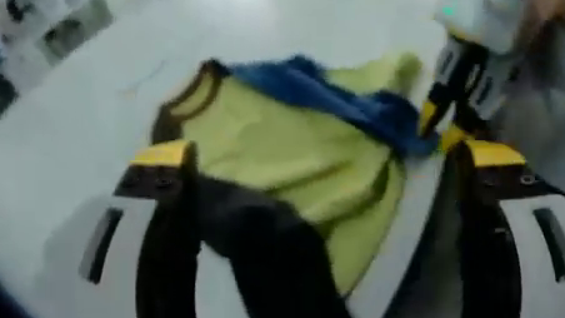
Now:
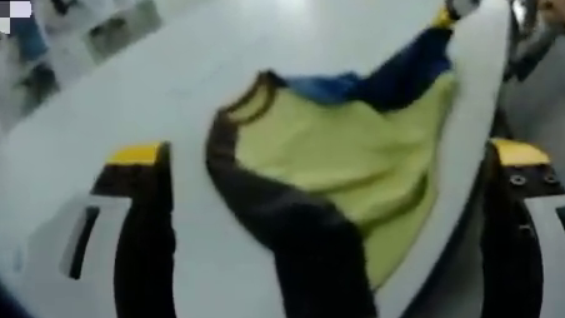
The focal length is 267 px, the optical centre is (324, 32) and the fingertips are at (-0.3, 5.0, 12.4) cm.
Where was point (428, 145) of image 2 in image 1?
[388, 133]
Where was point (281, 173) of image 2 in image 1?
[229, 170]
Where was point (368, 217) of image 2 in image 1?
[327, 214]
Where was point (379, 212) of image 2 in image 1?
[339, 208]
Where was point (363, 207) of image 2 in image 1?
[321, 203]
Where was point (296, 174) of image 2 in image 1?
[245, 171]
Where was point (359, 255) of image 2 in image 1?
[323, 258]
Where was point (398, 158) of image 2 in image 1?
[356, 148]
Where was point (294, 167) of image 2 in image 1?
[242, 163]
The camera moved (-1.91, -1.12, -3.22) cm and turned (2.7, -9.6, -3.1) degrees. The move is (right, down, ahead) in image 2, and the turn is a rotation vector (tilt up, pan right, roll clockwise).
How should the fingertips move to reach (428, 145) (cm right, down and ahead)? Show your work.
Same point in image 1: (388, 133)
Lens distortion: too large to triangulate
Estimated depth ~ 29.3 cm
Right of the camera ~ 12.9 cm
Down from the camera ~ 14.1 cm
Offset = (right, down, depth) - fingertips = (12.9, 14.1, 29.3) - (-0.3, 5.0, 12.4) = (13.2, 9.1, 16.9) cm
Between the fingers? no
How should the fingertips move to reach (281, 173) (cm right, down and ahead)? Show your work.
Same point in image 1: (229, 170)
Lens distortion: too large to triangulate
Estimated depth ~ 32.0 cm
Right of the camera ~ -5.8 cm
Down from the camera ~ 18.9 cm
Offset = (right, down, depth) - fingertips = (-5.8, 18.9, 32.0) - (-0.3, 5.0, 12.4) = (-5.5, 13.9, 19.6) cm
Between the fingers? no
